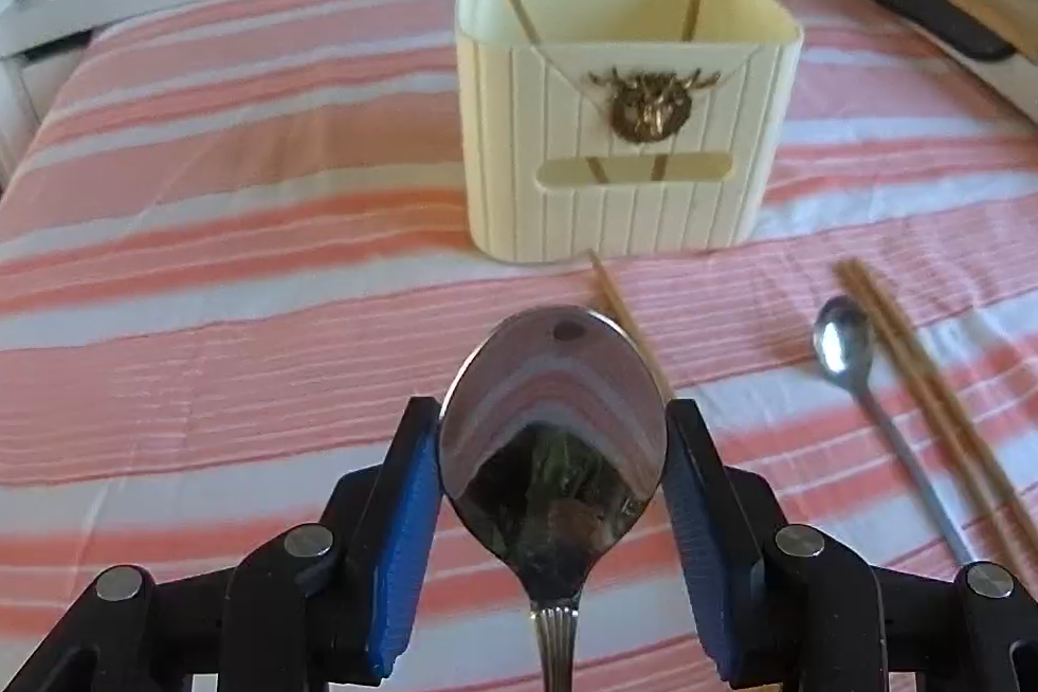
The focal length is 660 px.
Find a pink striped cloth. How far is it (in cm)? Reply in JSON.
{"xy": [222, 269], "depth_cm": 32.9}
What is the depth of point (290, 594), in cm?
6.5
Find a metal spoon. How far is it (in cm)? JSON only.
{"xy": [551, 440], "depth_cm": 10.3}
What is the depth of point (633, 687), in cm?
19.1
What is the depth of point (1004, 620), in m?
0.053
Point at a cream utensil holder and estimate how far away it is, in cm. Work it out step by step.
Position in the image: (557, 187)
Endpoints: (461, 112), (791, 91)
Size in the image = √((791 - 461)² + (112 - 91)²) = 331 px
Physical size ≈ 15.4 cm
Depth = focal length × physical size / size in the image = 660 × 15.4 / 331 = 30.7 cm
